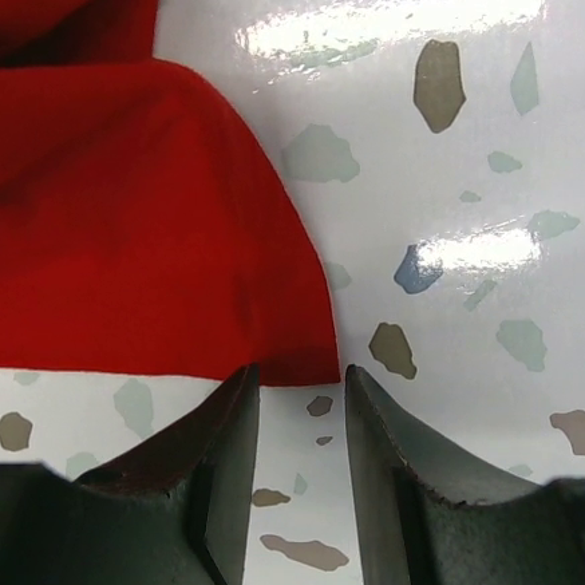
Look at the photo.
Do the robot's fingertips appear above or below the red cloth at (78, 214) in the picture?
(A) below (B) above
A
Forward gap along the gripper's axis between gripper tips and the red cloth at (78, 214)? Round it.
0.03 m
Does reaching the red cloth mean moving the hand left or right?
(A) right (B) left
B
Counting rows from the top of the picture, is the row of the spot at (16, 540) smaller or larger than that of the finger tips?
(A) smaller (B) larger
B
